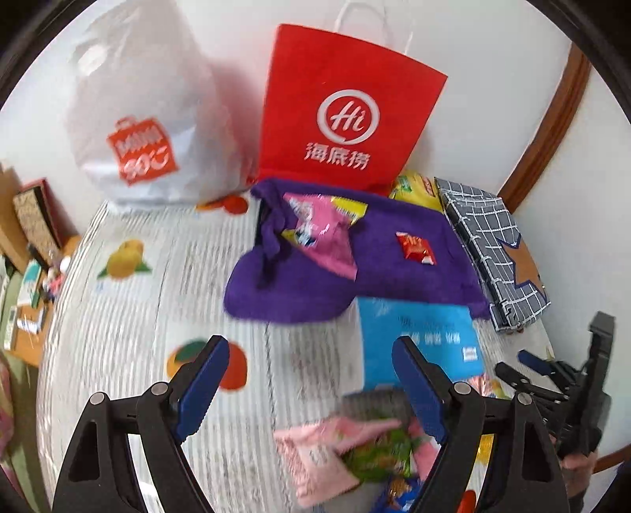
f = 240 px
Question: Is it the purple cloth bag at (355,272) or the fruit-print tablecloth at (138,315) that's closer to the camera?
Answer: the fruit-print tablecloth

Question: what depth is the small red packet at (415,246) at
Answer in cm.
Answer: Roughly 34 centimeters from the viewpoint.

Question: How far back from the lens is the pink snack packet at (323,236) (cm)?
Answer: About 27 centimeters from the camera.

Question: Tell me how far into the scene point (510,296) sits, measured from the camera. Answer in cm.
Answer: Roughly 32 centimeters from the viewpoint.

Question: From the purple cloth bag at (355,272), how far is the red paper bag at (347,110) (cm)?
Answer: My estimate is 22 centimeters.

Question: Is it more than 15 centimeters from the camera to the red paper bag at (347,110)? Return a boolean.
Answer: True

